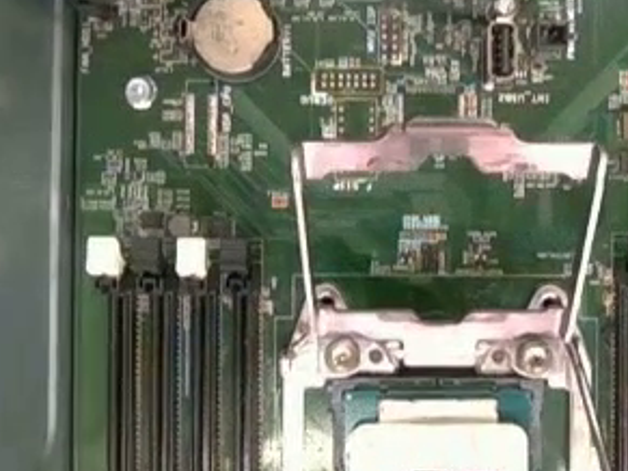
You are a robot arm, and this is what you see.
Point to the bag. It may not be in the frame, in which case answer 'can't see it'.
can't see it
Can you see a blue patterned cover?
no
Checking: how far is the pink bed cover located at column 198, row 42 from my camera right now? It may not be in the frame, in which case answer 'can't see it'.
can't see it
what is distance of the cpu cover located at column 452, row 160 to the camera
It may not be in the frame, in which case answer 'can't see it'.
0.21 m
